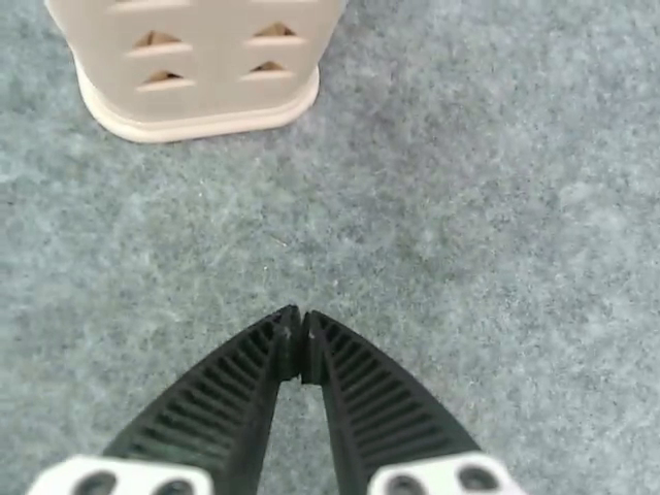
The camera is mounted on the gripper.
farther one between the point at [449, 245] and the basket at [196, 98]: point at [449, 245]
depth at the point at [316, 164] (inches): 6.0
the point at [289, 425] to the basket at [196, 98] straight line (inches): 3.8
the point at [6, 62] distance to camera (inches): 5.3
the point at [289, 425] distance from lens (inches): 5.4
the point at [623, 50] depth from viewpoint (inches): 7.8
